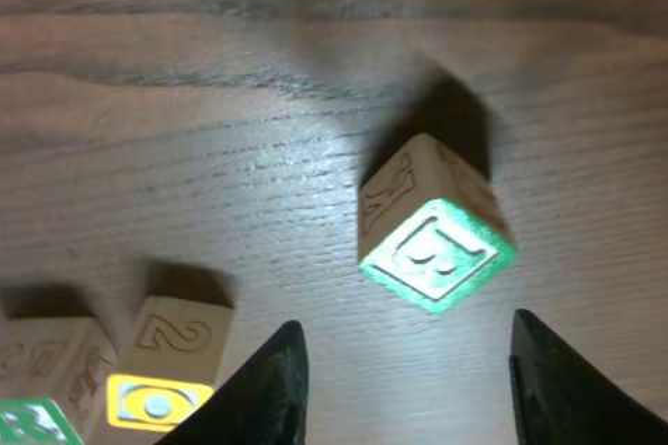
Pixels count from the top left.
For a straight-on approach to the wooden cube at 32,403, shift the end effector 109mm to the left and 43mm down.
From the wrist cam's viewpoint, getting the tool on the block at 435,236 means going up.
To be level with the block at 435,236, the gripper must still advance 20mm.
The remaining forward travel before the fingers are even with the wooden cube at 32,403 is 24mm.
